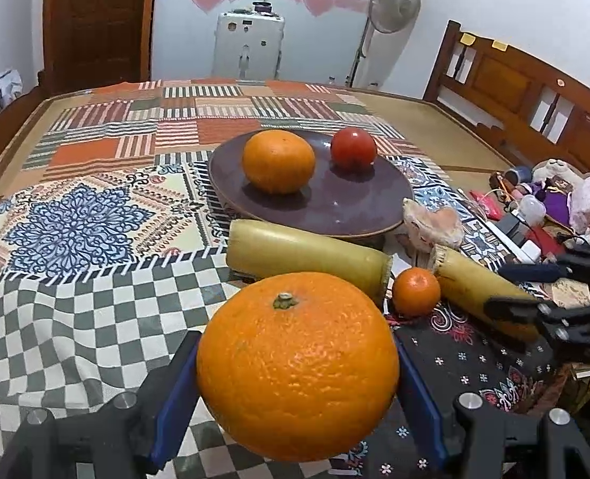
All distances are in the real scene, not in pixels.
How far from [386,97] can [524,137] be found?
0.70 m

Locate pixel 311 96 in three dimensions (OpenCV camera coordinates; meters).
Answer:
(0.064, -0.570, 1.207)

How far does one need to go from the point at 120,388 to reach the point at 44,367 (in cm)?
5.3

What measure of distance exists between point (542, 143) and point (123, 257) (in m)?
1.49

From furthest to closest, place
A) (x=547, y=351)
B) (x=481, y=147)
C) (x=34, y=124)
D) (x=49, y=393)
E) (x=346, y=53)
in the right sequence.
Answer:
(x=346, y=53) > (x=481, y=147) > (x=34, y=124) > (x=547, y=351) > (x=49, y=393)

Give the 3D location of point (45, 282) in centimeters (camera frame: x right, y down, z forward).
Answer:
(-18.0, 2.9, 18.3)

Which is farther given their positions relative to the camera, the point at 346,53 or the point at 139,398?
the point at 346,53

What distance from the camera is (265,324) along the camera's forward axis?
0.09 m

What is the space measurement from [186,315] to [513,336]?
243mm

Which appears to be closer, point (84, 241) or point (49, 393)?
point (49, 393)

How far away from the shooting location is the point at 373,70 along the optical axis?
2.03m

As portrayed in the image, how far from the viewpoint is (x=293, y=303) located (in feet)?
0.31

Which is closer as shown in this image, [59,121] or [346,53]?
[59,121]

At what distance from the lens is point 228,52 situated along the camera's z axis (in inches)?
60.55

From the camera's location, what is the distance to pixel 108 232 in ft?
0.77

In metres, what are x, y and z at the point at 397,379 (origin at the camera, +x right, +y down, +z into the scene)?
(0.031, 0.043, 0.089)

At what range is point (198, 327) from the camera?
186mm

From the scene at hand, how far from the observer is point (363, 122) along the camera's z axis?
3.525 ft

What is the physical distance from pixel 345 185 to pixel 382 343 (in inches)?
9.81

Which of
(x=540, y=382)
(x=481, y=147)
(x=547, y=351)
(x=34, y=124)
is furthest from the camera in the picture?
(x=481, y=147)

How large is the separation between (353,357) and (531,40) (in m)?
1.64

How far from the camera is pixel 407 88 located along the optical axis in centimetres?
180.4

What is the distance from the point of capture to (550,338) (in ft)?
0.47
